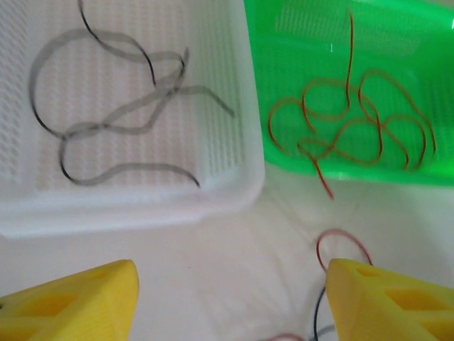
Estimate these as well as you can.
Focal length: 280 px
Could the gripper sweep through the whole right half of the photo and hit the part of the white basket at (84, 82)? No.
Which way, left or right, should you tell someone standing behind the camera and facing the same way to turn so the white basket at (84, 82) is straight ahead? Left.
